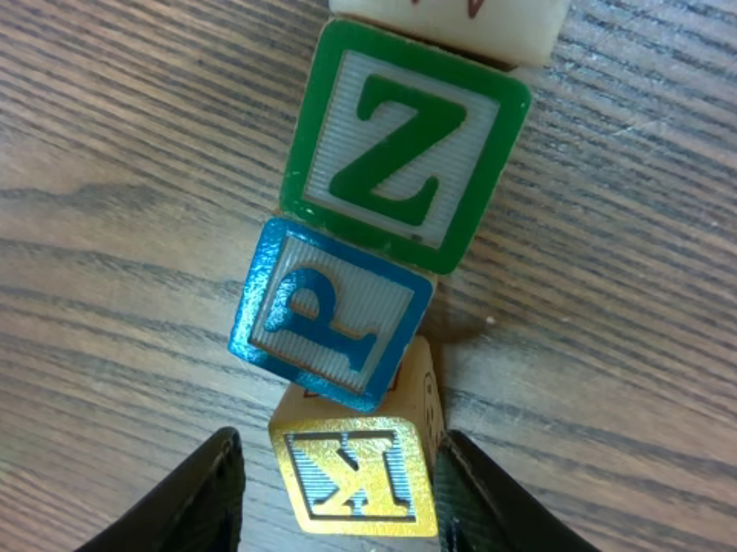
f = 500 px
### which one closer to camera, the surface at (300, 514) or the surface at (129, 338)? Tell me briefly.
the surface at (300, 514)

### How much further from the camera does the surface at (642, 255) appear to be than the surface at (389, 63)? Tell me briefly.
Depth difference is 3 centimeters.

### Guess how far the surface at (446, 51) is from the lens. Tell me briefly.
Maybe 7 centimeters.

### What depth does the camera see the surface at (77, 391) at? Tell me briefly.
Looks like 14 centimeters.

